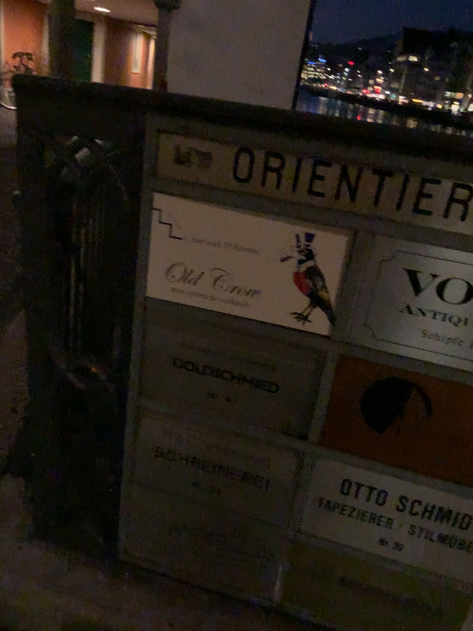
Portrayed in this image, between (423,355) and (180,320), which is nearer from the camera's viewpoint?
(423,355)

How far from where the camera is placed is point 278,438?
946 millimetres

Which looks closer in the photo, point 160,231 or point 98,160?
point 160,231

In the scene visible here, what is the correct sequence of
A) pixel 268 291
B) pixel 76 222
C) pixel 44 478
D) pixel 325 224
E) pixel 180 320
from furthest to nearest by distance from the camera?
pixel 76 222, pixel 44 478, pixel 180 320, pixel 268 291, pixel 325 224

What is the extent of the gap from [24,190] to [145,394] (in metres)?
0.43

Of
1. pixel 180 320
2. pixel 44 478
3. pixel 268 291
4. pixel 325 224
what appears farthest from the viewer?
pixel 44 478

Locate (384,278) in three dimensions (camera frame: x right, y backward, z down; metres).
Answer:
(0.22, -0.78, -0.04)

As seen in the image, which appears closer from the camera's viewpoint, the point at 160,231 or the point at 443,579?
the point at 160,231

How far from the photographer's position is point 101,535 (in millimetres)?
1445

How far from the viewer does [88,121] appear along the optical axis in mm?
855

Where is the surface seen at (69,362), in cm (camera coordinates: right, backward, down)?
(-35, -109, 11)

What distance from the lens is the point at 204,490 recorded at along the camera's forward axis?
3.37 feet

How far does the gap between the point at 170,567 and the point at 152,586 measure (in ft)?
0.22

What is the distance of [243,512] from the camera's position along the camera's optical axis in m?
1.02

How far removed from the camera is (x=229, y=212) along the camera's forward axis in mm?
819

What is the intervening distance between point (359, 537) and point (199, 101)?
2.64ft

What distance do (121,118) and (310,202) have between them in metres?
0.33

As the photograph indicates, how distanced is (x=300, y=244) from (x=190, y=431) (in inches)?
16.7

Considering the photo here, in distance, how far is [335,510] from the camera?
0.96 meters

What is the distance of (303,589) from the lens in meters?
1.04

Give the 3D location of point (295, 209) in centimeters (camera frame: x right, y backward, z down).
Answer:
(9, -79, -15)

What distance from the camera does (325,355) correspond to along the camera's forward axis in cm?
86

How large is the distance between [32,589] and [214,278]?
2.71 ft
